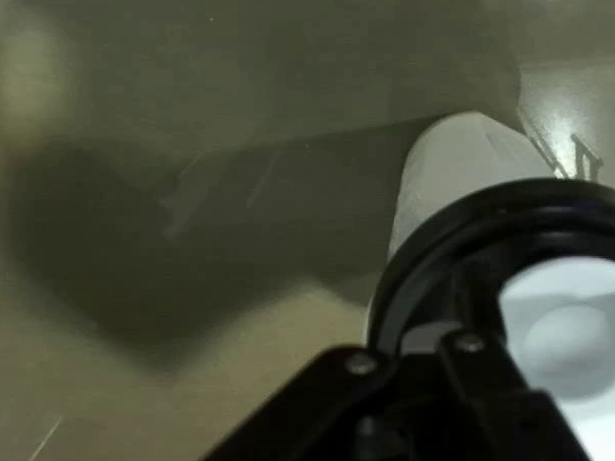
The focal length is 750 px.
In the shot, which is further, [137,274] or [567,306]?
[137,274]

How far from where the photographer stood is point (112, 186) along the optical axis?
0.407m

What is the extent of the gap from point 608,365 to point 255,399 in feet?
1.010

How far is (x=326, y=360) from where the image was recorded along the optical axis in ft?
0.396

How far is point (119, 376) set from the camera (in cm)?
44.9

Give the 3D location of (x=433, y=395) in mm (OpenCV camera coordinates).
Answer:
(20, 27, 118)

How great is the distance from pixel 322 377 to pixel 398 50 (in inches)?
10.66

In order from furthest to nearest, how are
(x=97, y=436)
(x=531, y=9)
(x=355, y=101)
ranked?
(x=97, y=436) → (x=355, y=101) → (x=531, y=9)

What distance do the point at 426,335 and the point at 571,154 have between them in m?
0.230

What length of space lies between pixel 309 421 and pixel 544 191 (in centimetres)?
9.3

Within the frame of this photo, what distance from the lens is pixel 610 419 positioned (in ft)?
0.524

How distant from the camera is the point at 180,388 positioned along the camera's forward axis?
0.447 metres

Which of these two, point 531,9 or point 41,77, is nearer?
point 531,9

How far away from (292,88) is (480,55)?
94 millimetres

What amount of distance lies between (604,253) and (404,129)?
0.220m

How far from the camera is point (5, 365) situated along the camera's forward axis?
0.455 m

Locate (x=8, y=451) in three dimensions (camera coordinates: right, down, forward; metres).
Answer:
(-0.173, 0.131, 0.477)

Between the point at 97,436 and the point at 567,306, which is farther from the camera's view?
the point at 97,436

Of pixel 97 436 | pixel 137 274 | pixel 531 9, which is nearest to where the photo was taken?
pixel 531 9

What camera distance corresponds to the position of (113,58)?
1.253 ft

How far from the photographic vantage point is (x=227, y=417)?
0.451m

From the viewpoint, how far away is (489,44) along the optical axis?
35.3 cm

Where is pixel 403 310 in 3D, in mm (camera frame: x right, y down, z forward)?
(23, 19, 176)
